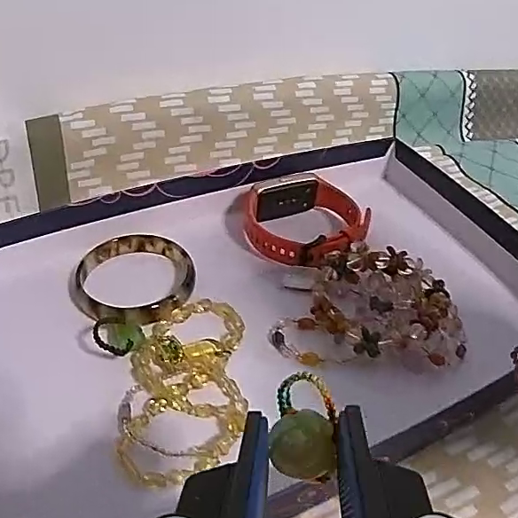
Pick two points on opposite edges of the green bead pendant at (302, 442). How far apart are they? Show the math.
Actual size ≈ 1.7 cm
Opposite edges: (302, 410), (302, 480)
Size in the image = 480 − 410 = 70 px
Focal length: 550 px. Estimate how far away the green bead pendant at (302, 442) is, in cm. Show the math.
Distance = focal length × actual size / size in the image = 550 × 1.7 / 70 = 13.4 cm
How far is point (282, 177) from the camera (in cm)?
31.3
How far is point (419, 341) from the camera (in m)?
0.243
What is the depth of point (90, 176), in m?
0.337
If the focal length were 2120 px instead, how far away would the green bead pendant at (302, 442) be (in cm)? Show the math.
Distance = focal length × actual size / size in the image = 2120 × 1.7 / 70 = 51.5 cm
